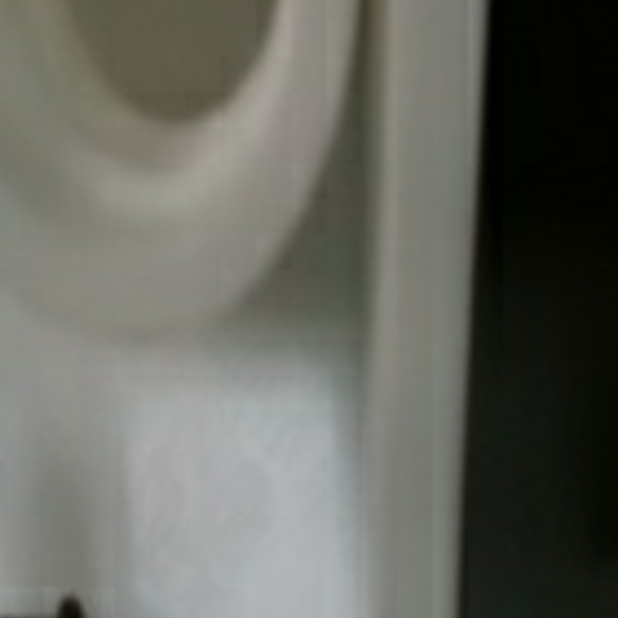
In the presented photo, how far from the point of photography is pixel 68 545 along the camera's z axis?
92mm

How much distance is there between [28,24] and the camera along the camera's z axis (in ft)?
0.241

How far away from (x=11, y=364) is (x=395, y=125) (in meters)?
0.049

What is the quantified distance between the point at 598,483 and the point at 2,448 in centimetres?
7.3

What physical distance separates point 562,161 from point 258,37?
3.7 cm

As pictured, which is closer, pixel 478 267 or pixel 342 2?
pixel 342 2

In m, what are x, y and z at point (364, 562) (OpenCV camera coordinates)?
(0.007, 0.019, 0.093)

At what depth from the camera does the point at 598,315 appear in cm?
7.8

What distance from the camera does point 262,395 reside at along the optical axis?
88 mm

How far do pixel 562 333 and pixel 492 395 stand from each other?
0.040 ft

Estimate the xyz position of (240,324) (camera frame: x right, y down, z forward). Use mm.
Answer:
(-8, 1, 86)

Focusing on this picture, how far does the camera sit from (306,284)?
0.085 metres

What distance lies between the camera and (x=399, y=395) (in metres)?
0.086

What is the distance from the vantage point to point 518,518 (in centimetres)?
9.3

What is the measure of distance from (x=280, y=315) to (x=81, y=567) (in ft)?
0.107

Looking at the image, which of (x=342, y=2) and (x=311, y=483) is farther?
(x=311, y=483)

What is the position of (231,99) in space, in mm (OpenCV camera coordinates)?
(-9, -14, 80)

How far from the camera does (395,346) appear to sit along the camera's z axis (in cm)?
8.5

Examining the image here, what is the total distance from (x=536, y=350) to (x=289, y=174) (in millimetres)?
37

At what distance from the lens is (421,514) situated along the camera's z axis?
89 millimetres

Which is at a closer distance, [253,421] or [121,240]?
[121,240]
